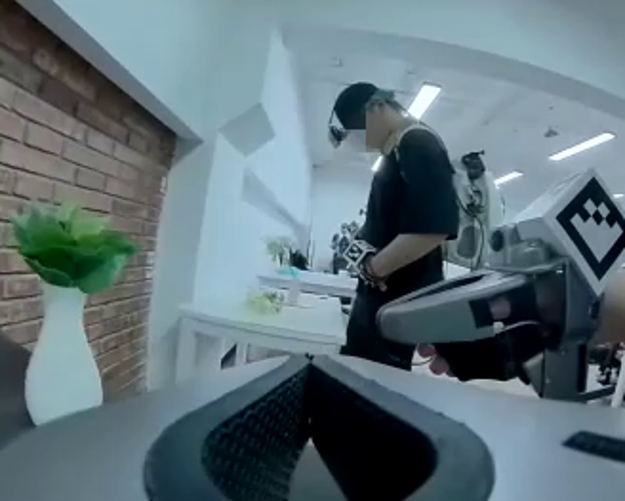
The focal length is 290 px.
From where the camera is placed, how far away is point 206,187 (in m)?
1.113

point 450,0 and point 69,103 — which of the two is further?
point 450,0

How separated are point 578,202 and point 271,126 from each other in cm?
139.2

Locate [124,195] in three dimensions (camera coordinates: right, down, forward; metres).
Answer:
(-0.644, -0.178, 0.872)

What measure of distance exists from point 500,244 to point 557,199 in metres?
0.066

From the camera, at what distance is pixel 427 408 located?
73 mm

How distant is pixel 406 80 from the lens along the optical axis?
9.386 ft

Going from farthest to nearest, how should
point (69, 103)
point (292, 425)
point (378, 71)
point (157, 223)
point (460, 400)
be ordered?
1. point (378, 71)
2. point (157, 223)
3. point (69, 103)
4. point (292, 425)
5. point (460, 400)

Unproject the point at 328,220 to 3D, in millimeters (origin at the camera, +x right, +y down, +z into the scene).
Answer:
(266, -499, 4693)

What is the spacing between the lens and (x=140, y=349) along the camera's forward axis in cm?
109.0

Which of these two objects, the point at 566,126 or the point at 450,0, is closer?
the point at 450,0

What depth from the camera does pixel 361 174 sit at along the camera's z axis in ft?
15.375

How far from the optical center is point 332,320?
1.148 meters

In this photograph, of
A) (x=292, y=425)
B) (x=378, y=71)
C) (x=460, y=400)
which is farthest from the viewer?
(x=378, y=71)

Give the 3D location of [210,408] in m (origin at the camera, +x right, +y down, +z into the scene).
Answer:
(-0.028, 0.045, 0.074)

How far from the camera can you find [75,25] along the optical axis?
0.387 metres

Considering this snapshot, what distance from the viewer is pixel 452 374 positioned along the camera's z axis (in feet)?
0.707

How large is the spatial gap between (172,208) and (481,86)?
335.7 centimetres

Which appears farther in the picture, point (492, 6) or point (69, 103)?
point (492, 6)

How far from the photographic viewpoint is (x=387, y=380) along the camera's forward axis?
0.090 m

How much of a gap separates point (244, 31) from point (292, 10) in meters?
0.333

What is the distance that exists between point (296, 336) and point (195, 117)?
896 mm

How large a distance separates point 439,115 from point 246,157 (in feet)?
9.887
